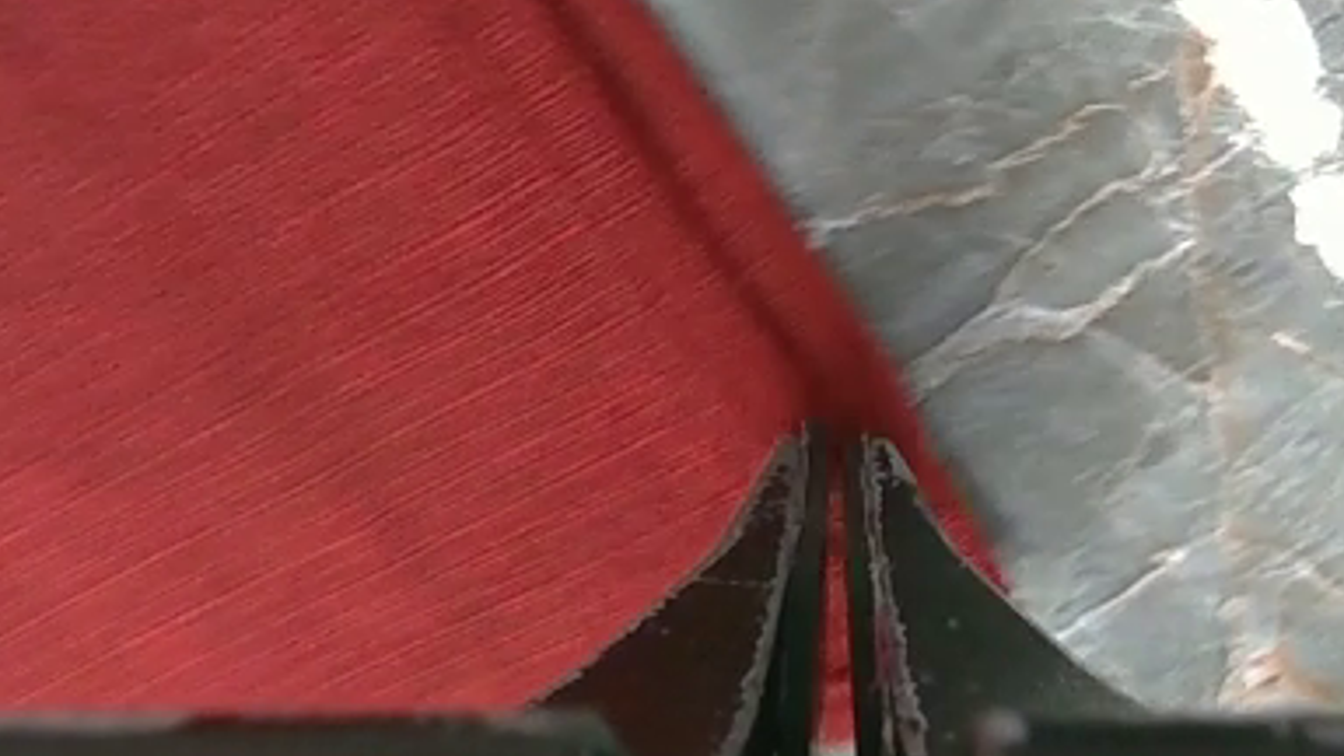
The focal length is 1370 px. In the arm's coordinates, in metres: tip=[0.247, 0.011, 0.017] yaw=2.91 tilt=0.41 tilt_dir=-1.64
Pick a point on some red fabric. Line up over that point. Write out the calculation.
Red fabric: pixel (281, 309)
Spot straight below the gripper: (841, 439)
Offset right in the picture: about -0.060 m
Offset up in the picture: about 0.017 m
Picture right, in the arm's axes = (cos(yaw), sin(yaw)) = (cos(2.91), sin(2.91)) = (-0.973, 0.230)
Picture up, in the arm's axes = (-sin(yaw), cos(yaw)) = (-0.230, -0.973)
Move = offset right * picture right + offset up * picture up = -0.060 * (-0.973, 0.230) + 0.017 * (-0.230, -0.973) = (0.054, -0.030) m
New position = tip + move = (0.247, 0.011) + (0.054, -0.030) = (0.301, -0.019) m
Distance to move = sqrt(0.054^2 + (-0.030)^2) = 0.062 m
Lined up before moving (within 0.02 m)? 0.062 >= 0.02, so no
